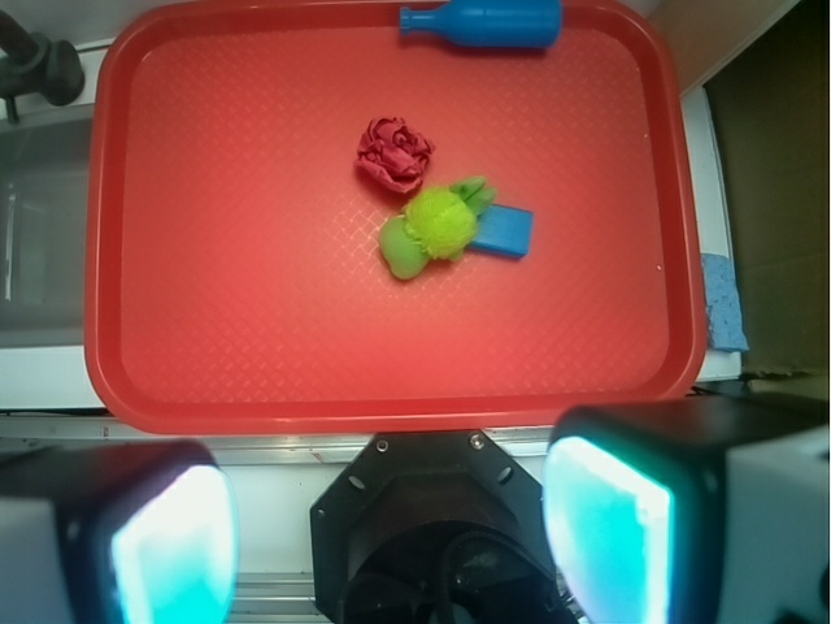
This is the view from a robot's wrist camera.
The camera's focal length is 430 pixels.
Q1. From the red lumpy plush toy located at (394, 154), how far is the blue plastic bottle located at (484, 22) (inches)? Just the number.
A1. 4.8

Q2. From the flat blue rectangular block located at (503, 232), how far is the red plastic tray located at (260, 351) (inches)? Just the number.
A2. 7.1

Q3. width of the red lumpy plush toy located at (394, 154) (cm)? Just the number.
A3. 4.7

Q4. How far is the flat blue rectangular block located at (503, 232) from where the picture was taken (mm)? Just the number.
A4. 281

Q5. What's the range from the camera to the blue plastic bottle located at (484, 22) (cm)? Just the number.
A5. 28.2

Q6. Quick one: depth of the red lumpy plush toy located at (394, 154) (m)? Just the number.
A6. 0.260

